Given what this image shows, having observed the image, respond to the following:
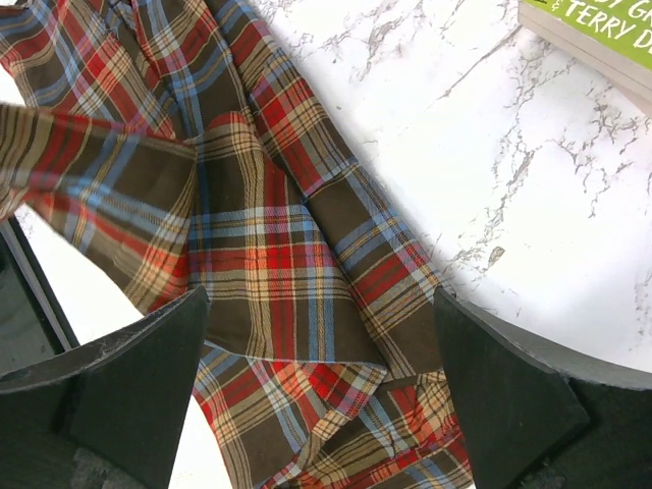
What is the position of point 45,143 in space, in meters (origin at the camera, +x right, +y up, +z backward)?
(-0.161, 0.059, -0.228)

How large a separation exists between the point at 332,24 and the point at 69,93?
0.290 m

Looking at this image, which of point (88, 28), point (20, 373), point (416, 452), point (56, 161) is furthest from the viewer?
point (88, 28)

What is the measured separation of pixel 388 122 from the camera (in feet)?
0.997

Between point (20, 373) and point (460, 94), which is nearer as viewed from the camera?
point (20, 373)

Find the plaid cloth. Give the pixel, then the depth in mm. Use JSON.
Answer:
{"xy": [276, 256], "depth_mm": 297}

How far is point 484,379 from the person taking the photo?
10.4cm

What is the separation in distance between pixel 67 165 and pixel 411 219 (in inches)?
9.07

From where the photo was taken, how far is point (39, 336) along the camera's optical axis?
0.455 metres

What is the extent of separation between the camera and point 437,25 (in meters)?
0.292

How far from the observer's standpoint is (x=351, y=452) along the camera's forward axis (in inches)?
11.83

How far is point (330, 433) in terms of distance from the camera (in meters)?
0.274

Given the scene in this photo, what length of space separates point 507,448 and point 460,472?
0.641 ft

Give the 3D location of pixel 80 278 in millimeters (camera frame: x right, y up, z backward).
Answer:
(-267, -36, -433)

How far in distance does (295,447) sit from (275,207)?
0.183m

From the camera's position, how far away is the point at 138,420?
95mm

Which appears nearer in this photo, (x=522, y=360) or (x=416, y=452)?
(x=522, y=360)

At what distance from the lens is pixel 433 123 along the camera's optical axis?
291mm
